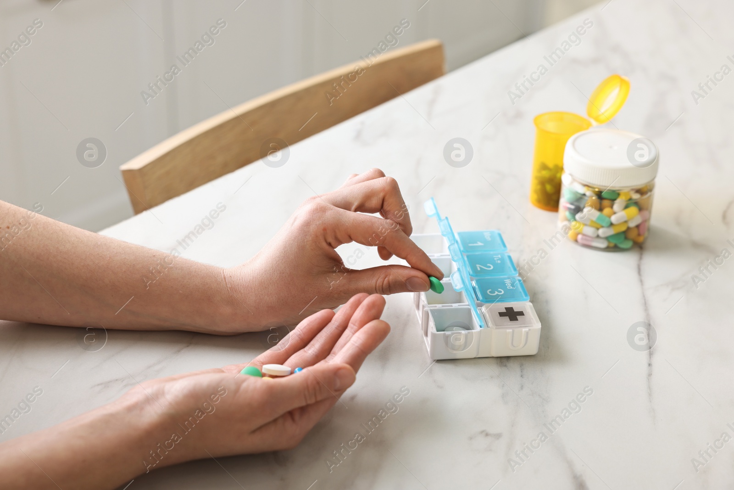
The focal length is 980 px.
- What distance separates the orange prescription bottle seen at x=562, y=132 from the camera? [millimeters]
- 673 mm
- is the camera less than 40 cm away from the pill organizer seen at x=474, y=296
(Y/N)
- N
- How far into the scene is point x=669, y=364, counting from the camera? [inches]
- 21.5 in
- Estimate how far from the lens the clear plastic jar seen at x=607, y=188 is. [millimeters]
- 610 mm
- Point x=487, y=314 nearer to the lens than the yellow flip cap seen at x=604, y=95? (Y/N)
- Y
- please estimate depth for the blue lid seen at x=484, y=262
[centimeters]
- 59.4 cm
